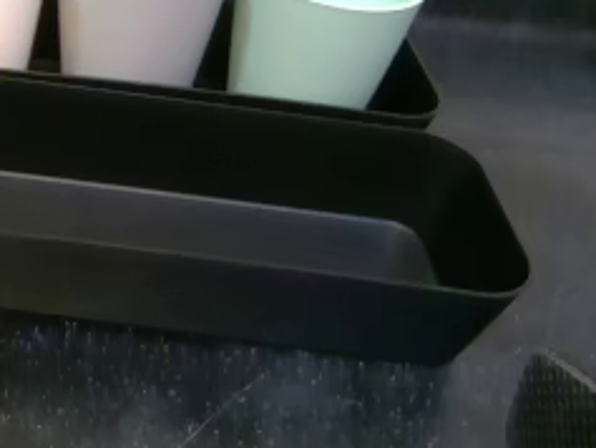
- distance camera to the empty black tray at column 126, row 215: 348 mm
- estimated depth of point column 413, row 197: 387 mm
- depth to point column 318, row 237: 371 mm
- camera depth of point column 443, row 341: 328 mm
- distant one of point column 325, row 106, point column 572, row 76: Point column 572, row 76
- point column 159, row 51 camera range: 345 mm
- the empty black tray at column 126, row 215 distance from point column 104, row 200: 13 mm
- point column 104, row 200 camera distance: 351 mm
